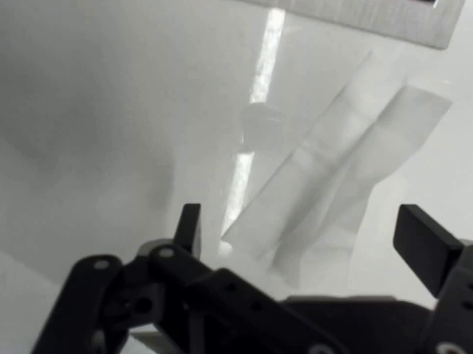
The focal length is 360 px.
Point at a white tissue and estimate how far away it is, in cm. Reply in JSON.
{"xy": [350, 143], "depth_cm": 19.2}
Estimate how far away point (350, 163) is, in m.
0.197
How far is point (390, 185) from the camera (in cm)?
21.0
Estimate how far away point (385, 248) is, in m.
0.229
